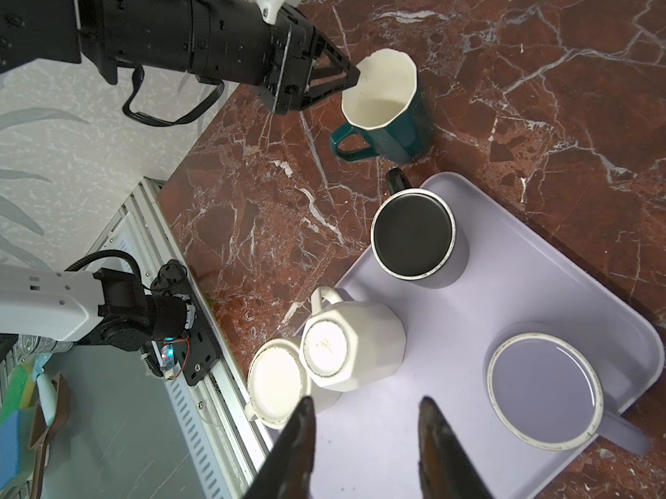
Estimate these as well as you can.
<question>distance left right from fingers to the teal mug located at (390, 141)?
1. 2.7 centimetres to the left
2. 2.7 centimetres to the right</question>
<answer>2. 2.7 centimetres to the right</answer>
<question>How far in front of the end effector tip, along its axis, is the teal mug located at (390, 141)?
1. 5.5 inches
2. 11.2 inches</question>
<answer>2. 11.2 inches</answer>
